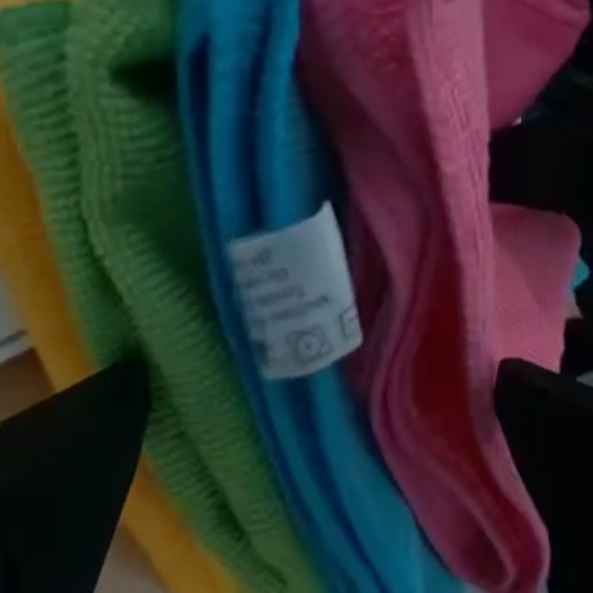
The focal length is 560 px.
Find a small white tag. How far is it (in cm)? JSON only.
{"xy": [293, 275], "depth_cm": 8.9}
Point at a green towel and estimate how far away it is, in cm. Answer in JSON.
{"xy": [113, 134], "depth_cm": 8.6}
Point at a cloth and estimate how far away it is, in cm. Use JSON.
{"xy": [262, 164], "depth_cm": 8.6}
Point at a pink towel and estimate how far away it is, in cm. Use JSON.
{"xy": [463, 287], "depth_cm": 10.3}
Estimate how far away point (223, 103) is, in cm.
8.3
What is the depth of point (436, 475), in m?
0.11
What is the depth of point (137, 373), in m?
0.10
